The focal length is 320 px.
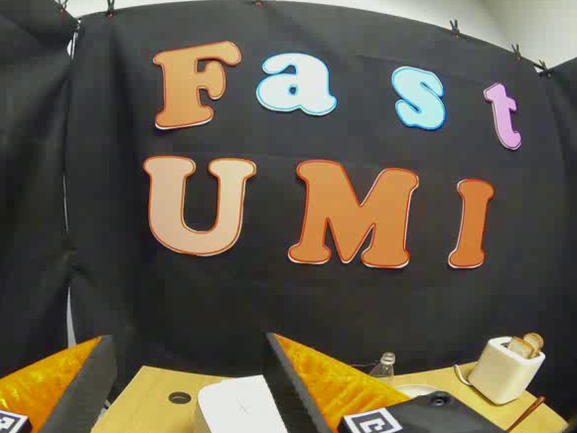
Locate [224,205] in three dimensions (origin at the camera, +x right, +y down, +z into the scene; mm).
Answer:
(-175, -36, 868)

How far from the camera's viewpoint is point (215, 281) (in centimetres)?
87.8

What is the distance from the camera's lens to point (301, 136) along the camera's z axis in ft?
2.887

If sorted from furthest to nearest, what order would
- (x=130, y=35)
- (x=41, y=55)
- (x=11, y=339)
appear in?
1. (x=130, y=35)
2. (x=41, y=55)
3. (x=11, y=339)

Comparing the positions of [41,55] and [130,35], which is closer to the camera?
[41,55]

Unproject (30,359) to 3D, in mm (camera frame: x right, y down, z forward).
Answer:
(-700, 498, 606)

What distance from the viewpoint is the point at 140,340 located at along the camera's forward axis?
921mm

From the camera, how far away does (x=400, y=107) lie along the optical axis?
90.4 cm

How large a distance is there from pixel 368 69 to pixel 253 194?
1.937 ft

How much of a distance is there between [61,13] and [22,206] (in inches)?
30.81

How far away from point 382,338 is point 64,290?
3.402ft

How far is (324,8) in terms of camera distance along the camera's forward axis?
35.24 inches

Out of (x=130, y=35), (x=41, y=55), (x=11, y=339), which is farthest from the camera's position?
(x=130, y=35)

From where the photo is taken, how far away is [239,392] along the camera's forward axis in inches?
19.51

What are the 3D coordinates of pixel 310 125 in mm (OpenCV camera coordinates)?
(74, -290, 883)

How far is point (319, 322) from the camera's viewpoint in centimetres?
89.6

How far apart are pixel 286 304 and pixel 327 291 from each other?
124mm

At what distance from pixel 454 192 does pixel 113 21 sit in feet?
4.398

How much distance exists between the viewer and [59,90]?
753 millimetres

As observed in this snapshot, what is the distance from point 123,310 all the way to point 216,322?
32.1 centimetres

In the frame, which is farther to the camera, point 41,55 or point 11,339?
point 41,55

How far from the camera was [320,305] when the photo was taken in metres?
0.894

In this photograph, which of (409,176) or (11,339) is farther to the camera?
(409,176)
